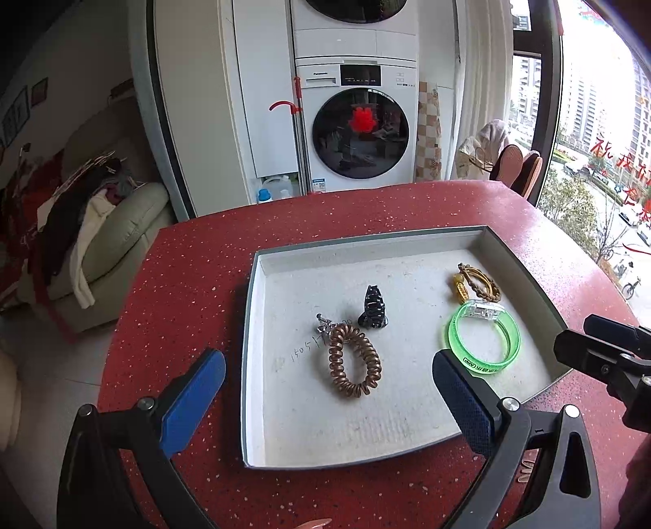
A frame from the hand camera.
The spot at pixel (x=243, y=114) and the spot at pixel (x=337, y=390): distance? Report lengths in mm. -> 1241 millimeters
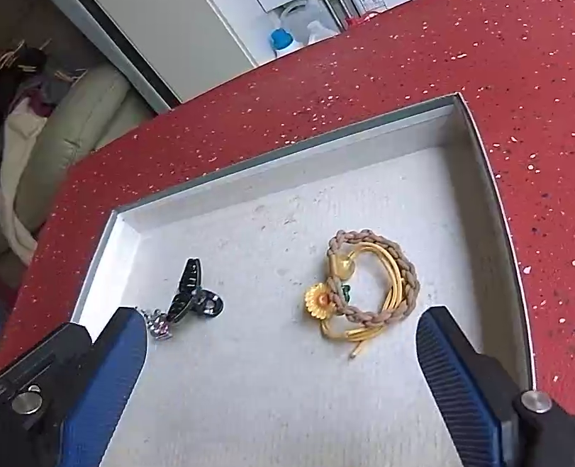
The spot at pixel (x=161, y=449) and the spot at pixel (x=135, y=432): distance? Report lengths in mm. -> 27 millimeters
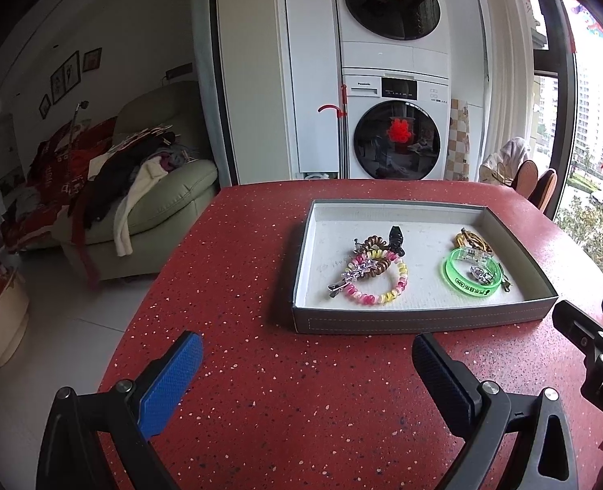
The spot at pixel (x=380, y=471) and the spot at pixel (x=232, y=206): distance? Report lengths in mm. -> 465 millimeters
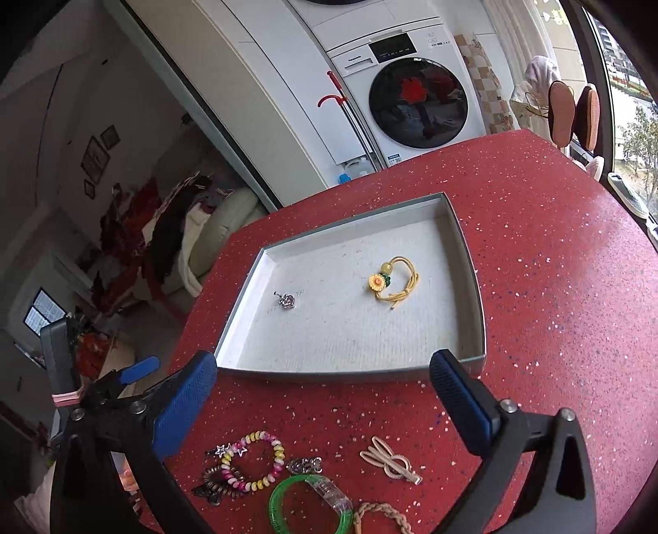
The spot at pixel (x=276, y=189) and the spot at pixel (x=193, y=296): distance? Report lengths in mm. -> 690 millimeters
